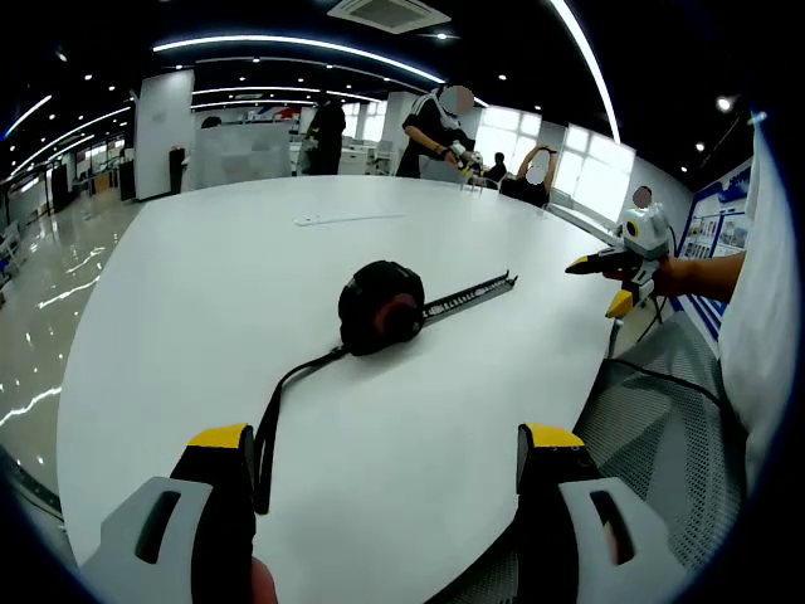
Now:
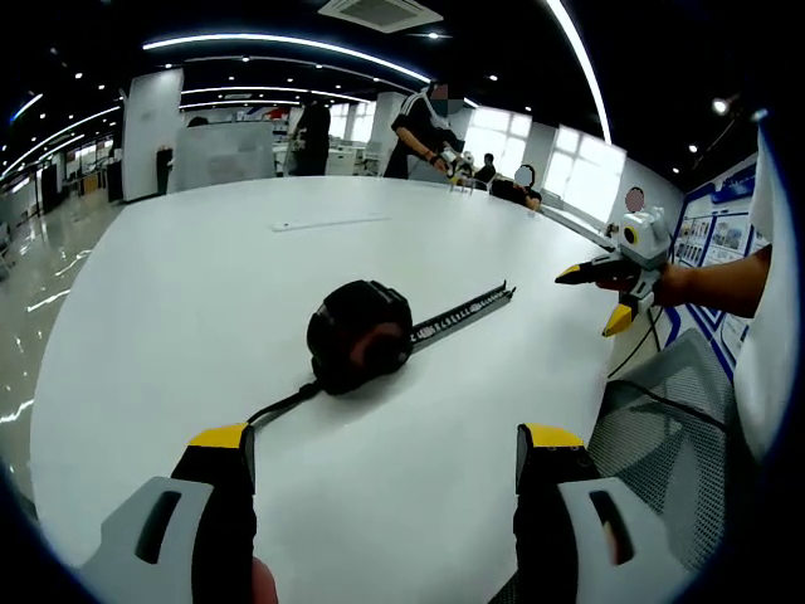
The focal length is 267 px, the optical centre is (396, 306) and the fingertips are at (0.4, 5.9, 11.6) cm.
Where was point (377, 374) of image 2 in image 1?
[395, 341]
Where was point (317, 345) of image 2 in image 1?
[346, 313]
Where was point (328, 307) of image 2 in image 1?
[357, 280]
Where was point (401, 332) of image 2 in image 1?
[416, 305]
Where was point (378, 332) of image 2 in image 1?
[397, 302]
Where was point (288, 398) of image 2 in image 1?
[321, 357]
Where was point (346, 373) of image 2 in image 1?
[369, 337]
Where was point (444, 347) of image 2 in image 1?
[452, 324]
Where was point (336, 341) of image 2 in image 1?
[362, 309]
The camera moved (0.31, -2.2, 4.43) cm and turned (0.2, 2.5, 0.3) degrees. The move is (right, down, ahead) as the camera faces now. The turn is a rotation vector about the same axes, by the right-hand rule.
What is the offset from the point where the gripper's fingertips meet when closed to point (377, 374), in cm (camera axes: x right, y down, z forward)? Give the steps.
Same point in image 1: (395, 341)
Lens distortion: small
With the camera's turn undone = (395, 341) rotated by (-0.2, -2.5, -0.3) degrees = (384, 342)
Parallax in y = 342 − 374 = -32 px
Pixels from centre = 342 − 306 = 36 px
Depth = (focal length × move down − pixels from centre × move ahead) / parallax = (267 × (-2.2) − 36 × 4.43) / (-32) = (-587.4 − 159.48) / (-32) = -746.88 / (-32) = 23.3 cm
Right of the camera ≈ -1.7 cm
Down from the camera ≈ 6.1 cm
Offset = (right, down, depth) − fingertips = (-1.7, 6.1, 23.3) − (0.4, 5.9, 11.6) = (-2.1, 0.2, 11.7) cm
Is that point where the fingertips would close? no
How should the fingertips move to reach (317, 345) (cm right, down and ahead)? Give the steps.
Same point in image 1: (346, 313)
Lens distortion: small
With the camera's turn undone = (346, 313) rotated by (-0.2, -2.5, -0.3) degrees = (334, 314)
Parallax in y = 314 − 345 = -31 px
Pixels from centre = 314 − 306 = 8 px
Depth = (focal length × move down − pixels from centre × move ahead) / parallax = (267 × (-2.2) − 8 × 4.43) / (-31) = (-587.4 − 35.44) / (-31) = -622.84 / (-31) = 20.1 cm
Right of the camera ≈ -6.2 cm
Down from the camera ≈ 3.0 cm
Offset = (right, down, depth) − fingertips = (-6.2, 3.0, 20.1) − (0.4, 5.9, 11.6) = (-6.6, -2.9, 8.5) cm
Is that point where the fingertips would close? no
